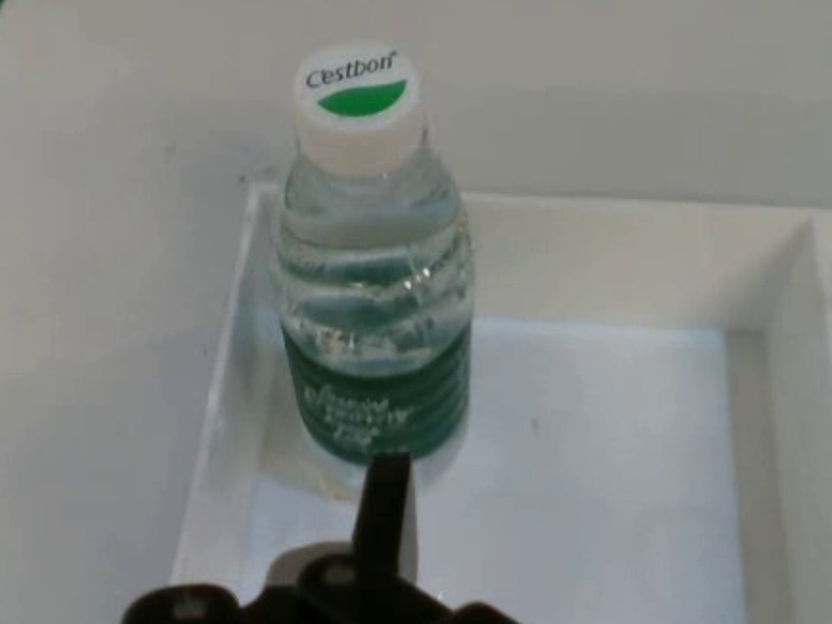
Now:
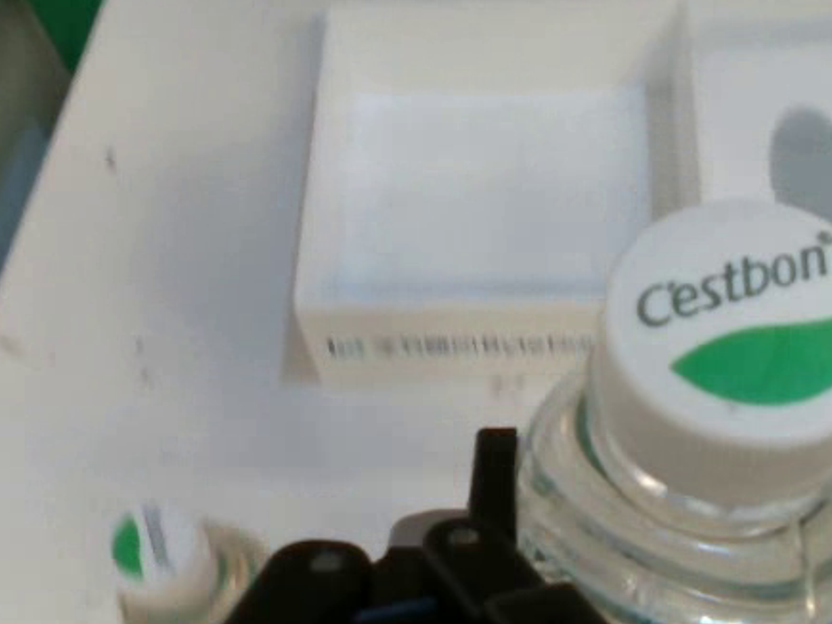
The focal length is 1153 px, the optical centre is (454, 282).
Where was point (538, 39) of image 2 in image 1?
[576, 252]
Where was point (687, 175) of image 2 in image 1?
[813, 508]
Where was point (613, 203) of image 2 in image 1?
[678, 516]
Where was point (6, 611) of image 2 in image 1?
out of view
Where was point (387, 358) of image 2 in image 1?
out of view
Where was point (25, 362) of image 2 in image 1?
out of view
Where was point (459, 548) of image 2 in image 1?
on the gripper
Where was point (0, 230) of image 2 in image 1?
out of view
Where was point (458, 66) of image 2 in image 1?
hidden
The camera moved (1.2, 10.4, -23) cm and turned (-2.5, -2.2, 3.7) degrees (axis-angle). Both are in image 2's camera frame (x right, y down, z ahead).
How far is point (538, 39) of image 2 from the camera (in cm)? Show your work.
In image 1: (576, 252)
Lens distortion: small
Corrected for the turn = (576, 252) rotated by (2.5, 2.2, -3.7) degrees = (617, 192)
Parallax in y = 192 − 39 = 153 px
Pixels from centre = 192 − 282 = -90 px
Depth = (focal length × move down − pixels from centre × move ahead) ÷ parallax = (1153 × 10.4 − (-90) × (-23)) ÷ 153 = (11991.2 − 2070) ÷ 153 = 9921.2 ÷ 153 = 64.8 cm
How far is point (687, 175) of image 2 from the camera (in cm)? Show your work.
In image 1: (813, 508)
Lens distortion: small
Corrected for the turn = (813, 508) rotated by (2.5, 2.2, -3.7) degrees = (872, 434)
Parallax in y = 434 − 175 = 259 px
Pixels from centre = 434 − 282 = 152 px
Depth = (focal length × move down − pixels from centre × move ahead) ÷ parallax = (1153 × 10.4 − 152 × (-23)) ÷ 259 = (11991.2 − (-3496)) ÷ 259 = 15487.2 ÷ 259 = 59.8 cm
